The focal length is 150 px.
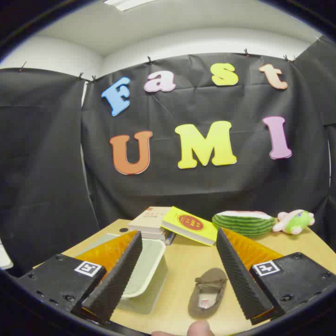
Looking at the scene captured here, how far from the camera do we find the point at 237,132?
30.45 inches

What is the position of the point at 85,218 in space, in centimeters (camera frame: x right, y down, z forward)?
(-63.5, 43.1, 95.0)

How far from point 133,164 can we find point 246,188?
2.343ft

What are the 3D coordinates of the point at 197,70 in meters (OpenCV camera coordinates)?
(0.182, -0.772, 0.797)

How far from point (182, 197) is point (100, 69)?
5.278 ft

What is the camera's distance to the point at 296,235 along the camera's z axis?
1.355ft

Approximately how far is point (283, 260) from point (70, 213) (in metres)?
1.152

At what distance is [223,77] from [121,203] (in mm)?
1189

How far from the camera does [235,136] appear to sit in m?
0.780

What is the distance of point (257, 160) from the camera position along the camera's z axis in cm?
75.3

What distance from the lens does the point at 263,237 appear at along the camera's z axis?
1.662 feet

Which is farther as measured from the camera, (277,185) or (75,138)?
(75,138)

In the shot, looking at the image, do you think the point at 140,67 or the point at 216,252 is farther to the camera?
the point at 140,67

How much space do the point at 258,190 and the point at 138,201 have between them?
0.768 meters

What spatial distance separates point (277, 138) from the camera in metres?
0.696

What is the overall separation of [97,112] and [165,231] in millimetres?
1060

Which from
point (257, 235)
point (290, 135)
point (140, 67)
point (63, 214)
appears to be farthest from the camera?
point (140, 67)

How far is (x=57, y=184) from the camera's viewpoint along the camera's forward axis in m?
0.803

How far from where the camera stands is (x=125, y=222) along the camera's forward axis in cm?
92.3

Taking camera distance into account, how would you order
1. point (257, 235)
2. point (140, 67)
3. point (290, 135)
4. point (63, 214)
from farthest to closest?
1. point (140, 67)
2. point (63, 214)
3. point (290, 135)
4. point (257, 235)

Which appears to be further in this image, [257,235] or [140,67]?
[140,67]

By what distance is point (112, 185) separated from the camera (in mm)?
1002

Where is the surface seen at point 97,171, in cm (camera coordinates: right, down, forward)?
(-51.1, 3.1, 100.8)
